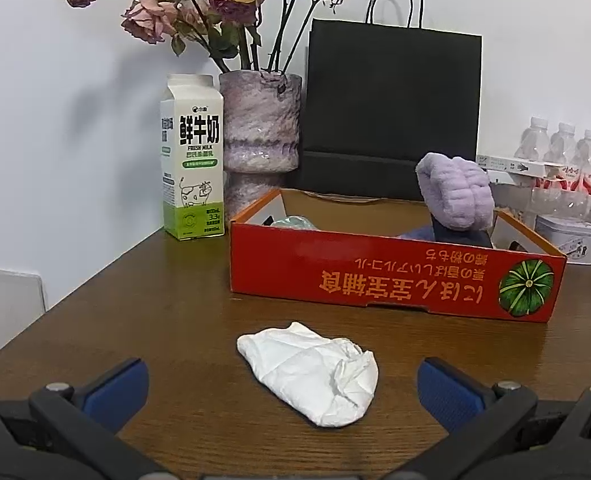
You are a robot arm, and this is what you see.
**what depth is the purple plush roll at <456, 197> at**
36.8 cm.

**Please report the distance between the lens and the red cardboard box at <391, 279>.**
37.8 cm.

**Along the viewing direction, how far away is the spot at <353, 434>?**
22.1 cm.

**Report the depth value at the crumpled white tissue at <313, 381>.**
25.2 cm.

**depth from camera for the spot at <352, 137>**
58.9 cm.

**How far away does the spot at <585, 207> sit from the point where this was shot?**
63.5 cm.

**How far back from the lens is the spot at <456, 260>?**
36.2 cm.

